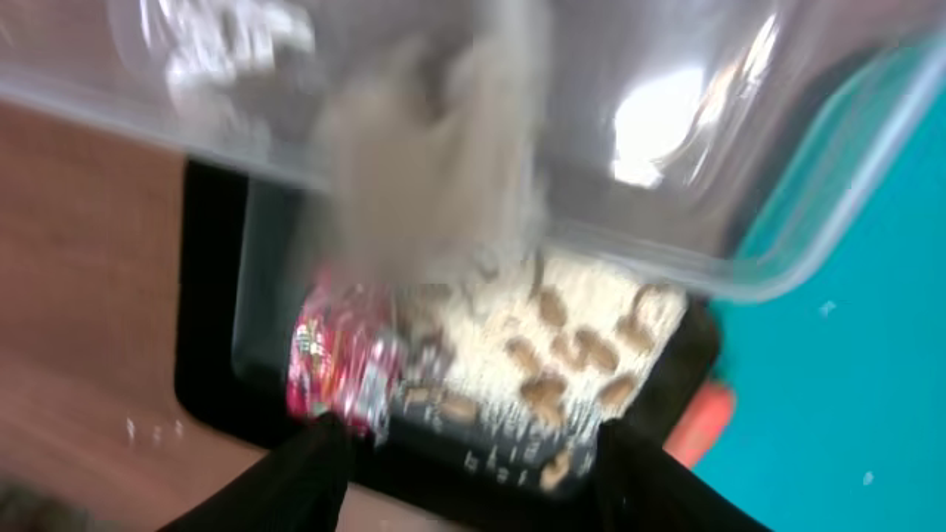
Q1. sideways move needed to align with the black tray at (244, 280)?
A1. left: 14.4 centimetres

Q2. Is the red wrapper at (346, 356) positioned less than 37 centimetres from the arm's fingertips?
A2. yes

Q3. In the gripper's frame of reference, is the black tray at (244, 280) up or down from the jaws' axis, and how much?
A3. down: 6.7 centimetres

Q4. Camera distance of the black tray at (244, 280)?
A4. approx. 29.9 centimetres

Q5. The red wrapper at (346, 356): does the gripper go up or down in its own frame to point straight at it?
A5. down

